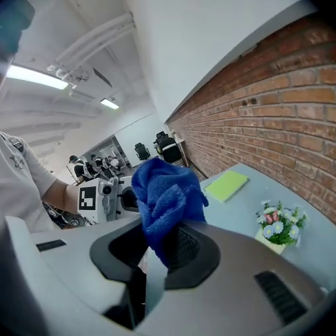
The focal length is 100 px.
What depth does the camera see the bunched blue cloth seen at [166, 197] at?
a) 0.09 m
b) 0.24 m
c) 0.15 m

a

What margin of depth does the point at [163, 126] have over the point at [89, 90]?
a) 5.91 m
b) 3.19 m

b

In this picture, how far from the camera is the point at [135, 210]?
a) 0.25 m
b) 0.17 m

b

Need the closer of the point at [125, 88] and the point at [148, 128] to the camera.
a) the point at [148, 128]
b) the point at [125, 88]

b

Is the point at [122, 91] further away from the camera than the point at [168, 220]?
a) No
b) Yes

b

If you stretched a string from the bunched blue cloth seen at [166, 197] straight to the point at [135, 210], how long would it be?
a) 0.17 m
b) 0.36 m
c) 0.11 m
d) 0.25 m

c

